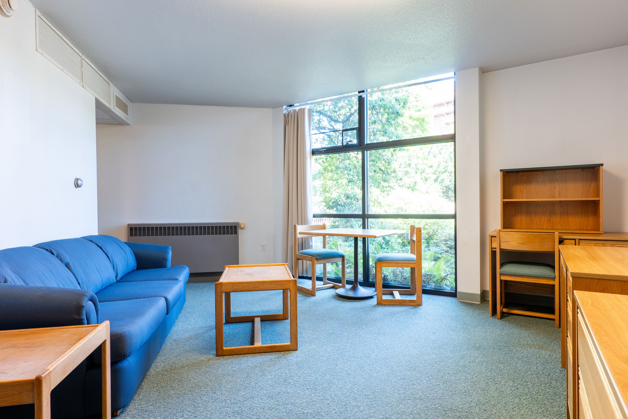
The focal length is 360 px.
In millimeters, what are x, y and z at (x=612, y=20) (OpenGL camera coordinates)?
(2237, 1414, -2670)

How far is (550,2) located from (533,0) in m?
0.13

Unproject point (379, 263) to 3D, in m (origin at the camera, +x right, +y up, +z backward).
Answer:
(0.66, -0.55, -3.60)

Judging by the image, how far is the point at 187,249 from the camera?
15.5ft

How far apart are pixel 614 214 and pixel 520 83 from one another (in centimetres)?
147

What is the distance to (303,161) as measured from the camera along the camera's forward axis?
4.72 metres

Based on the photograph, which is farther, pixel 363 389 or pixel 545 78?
pixel 545 78

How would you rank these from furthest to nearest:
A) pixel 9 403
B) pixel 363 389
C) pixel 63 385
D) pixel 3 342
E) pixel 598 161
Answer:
pixel 598 161, pixel 363 389, pixel 63 385, pixel 3 342, pixel 9 403

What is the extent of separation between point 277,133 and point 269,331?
9.82 feet

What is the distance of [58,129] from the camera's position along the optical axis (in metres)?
2.80

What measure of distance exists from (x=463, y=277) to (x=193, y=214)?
3454 mm

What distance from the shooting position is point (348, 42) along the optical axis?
3006 millimetres

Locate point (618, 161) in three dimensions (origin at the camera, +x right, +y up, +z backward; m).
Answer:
(2.66, 0.42, -3.12)

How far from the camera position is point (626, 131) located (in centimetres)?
309

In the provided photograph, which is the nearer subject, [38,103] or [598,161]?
[38,103]

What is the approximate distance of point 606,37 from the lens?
2.93 m

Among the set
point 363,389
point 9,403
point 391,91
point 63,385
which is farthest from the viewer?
point 391,91

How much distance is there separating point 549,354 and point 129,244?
3613 millimetres

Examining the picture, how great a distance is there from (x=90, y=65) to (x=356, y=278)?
3.42 metres

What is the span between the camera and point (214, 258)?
479 centimetres

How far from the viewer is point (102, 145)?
464cm

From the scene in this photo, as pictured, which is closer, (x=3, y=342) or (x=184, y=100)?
(x=3, y=342)

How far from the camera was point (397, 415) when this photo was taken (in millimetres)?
1644
